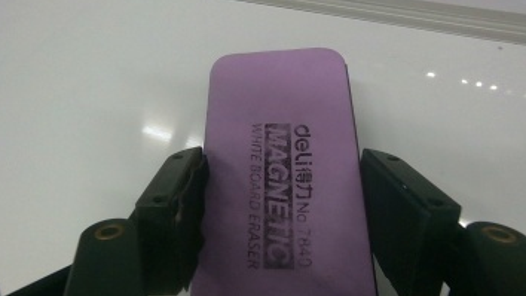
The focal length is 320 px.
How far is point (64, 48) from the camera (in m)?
0.178
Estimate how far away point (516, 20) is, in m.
0.152
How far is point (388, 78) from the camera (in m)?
0.146
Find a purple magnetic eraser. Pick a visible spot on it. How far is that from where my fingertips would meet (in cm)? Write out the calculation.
Where the fingertips would meet: pixel (274, 176), depth ≈ 11.2 cm
Purple magnetic eraser: pixel (283, 284), depth ≈ 7.8 cm
Forward = object depth - fingertip depth = 7.8 - 11.2 = -3.4 cm
Right of the fingertips ≈ -0.1 cm
Down from the fingertips ≈ 2.4 cm
Straight-line distance = sqrt(forward^2 + right^2 + down^2) = sqrt((-3.4)^2 + (-0.1)^2 + 2.4^2) = 4.2 cm
